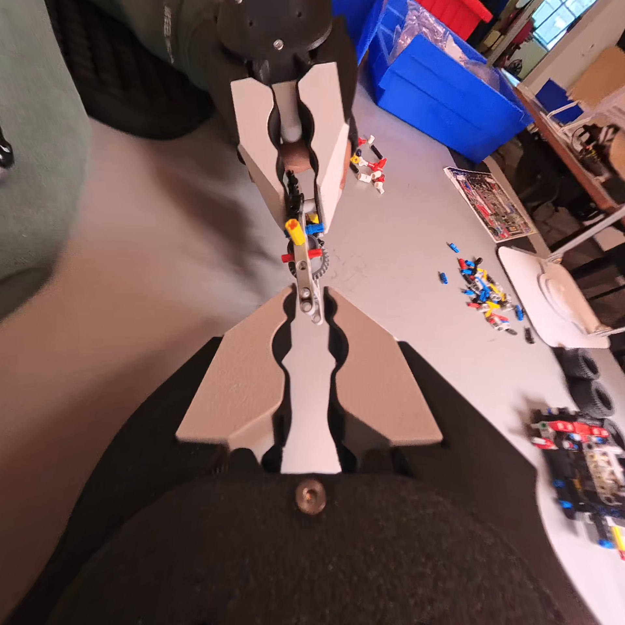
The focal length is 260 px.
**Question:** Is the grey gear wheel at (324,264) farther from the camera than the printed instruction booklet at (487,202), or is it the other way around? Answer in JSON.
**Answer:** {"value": "printed instruction booklet"}

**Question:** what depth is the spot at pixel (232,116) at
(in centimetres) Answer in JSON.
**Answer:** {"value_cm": 16.1}

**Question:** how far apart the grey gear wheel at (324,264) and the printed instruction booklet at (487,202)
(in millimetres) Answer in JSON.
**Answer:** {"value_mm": 482}

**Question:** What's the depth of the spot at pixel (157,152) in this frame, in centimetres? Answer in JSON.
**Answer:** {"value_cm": 21.8}

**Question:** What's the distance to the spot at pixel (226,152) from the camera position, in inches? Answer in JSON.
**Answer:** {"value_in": 9.9}

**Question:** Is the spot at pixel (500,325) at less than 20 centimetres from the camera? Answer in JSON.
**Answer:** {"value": false}

